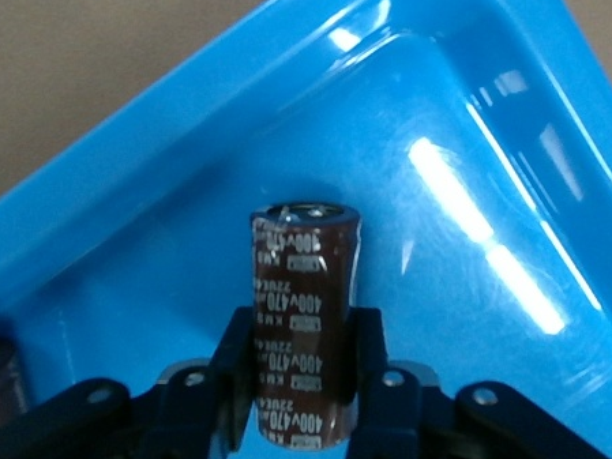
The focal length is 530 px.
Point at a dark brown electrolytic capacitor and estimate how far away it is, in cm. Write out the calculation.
Position in the image: (304, 296)
Opposite edges: (305, 202), (305, 450)
Span in the image = 450 − 202 = 248 px
True span ≈ 6.4 cm
Depth = focal length × true span / span in the image = 530 × 6.4 / 248 = 13.7 cm
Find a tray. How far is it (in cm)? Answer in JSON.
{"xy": [540, 86], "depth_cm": 12.5}
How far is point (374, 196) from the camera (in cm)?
15.2
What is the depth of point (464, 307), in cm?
16.1
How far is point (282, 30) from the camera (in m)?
0.116
